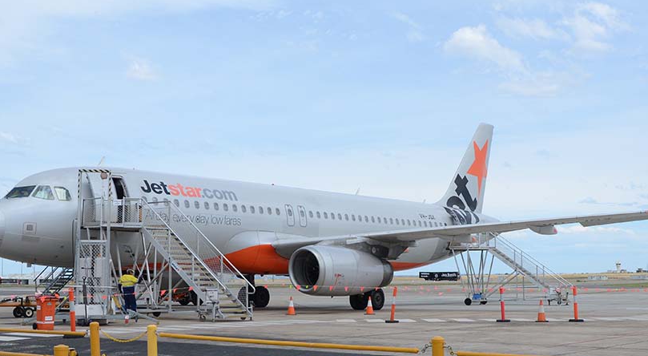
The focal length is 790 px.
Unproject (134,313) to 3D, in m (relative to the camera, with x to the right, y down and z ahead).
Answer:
(-4.66, 3.33, 19.35)

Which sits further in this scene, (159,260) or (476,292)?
(476,292)

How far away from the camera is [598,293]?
45.1 meters

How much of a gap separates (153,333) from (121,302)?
44.9 ft

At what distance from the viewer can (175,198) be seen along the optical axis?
22830 mm

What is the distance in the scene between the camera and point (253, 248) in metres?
24.8

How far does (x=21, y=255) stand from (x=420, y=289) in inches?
1577

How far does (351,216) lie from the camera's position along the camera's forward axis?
1158 inches

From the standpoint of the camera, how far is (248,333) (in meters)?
15.6

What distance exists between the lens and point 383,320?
20219mm

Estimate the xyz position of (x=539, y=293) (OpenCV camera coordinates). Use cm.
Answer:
(1313, 701, 4854)

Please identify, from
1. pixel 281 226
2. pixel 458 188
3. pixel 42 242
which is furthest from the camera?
pixel 458 188

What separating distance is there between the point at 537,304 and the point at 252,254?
1353 centimetres

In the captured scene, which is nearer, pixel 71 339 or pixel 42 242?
pixel 71 339

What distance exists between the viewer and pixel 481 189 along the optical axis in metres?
37.7

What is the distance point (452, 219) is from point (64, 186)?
1921 cm

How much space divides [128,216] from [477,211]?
2057cm

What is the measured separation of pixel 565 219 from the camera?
2343cm

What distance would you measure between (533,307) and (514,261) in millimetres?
3489

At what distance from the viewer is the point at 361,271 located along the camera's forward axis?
79.1 ft

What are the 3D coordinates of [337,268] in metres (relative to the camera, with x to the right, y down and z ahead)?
(0.40, 2.62, 23.07)

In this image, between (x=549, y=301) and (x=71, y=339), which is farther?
(x=549, y=301)

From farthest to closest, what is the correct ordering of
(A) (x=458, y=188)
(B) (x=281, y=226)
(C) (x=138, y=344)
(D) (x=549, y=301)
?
(A) (x=458, y=188) → (D) (x=549, y=301) → (B) (x=281, y=226) → (C) (x=138, y=344)
